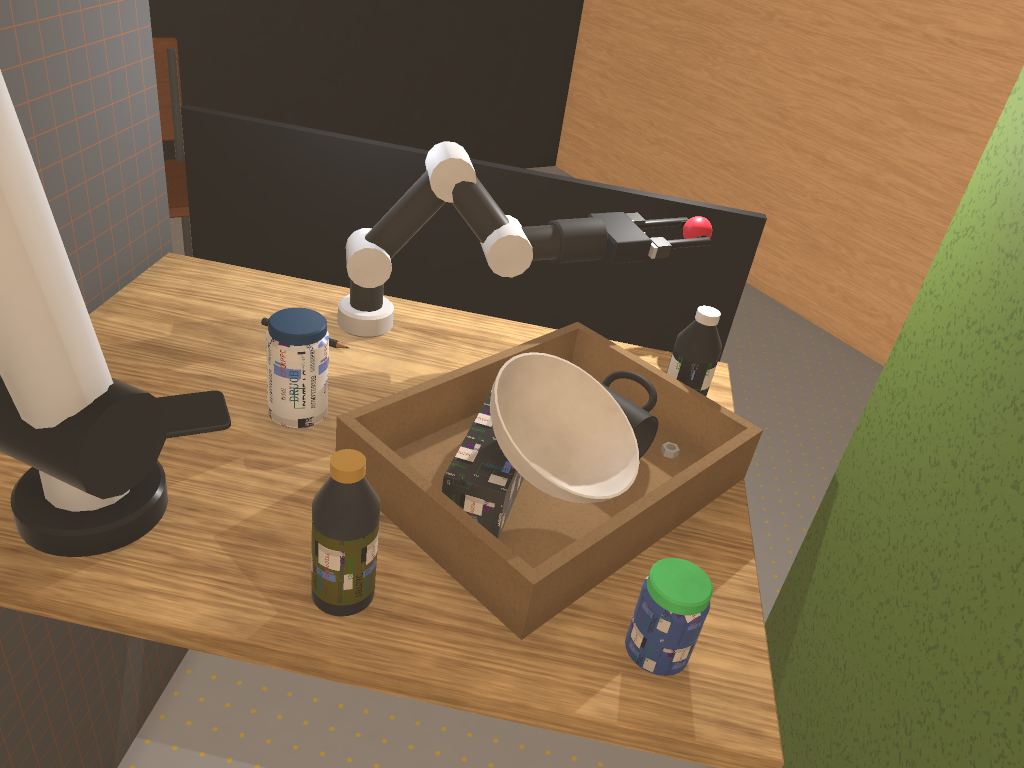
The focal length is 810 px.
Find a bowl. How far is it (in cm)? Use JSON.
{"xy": [562, 429], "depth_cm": 92.6}
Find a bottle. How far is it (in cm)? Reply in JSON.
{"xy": [345, 537], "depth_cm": 69.8}
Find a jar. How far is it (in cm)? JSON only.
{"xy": [669, 616], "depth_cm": 70.3}
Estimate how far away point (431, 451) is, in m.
0.967
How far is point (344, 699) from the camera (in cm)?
166.8
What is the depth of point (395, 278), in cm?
138.5
